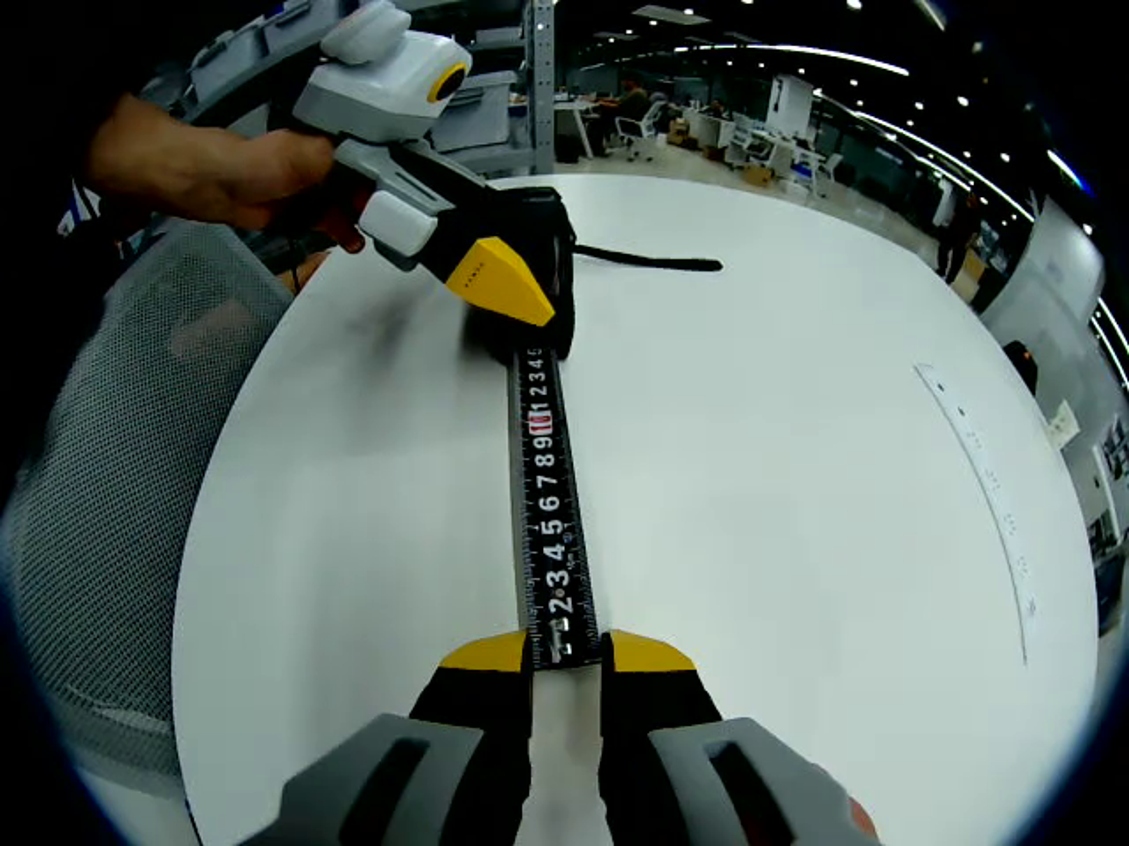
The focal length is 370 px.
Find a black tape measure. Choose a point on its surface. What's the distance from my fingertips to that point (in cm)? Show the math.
Where the fingertips would meet: pixel (579, 619), depth ≈ 12.5 cm
Black tape measure: pixel (558, 621), depth ≈ 11.1 cm
Forward = object depth - fingertip depth = 11.1 - 12.5 = -1.4 cm
Right of the fingertips ≈ -0.7 cm
Down from the fingertips ≈ -0.7 cm
Distance = √(forward² + right² + down²) = √((-1.4)² + (-0.7)² + (-0.7)²) = 1.7 cm
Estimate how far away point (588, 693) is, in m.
0.116
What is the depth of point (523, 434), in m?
0.163
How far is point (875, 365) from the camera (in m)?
0.228
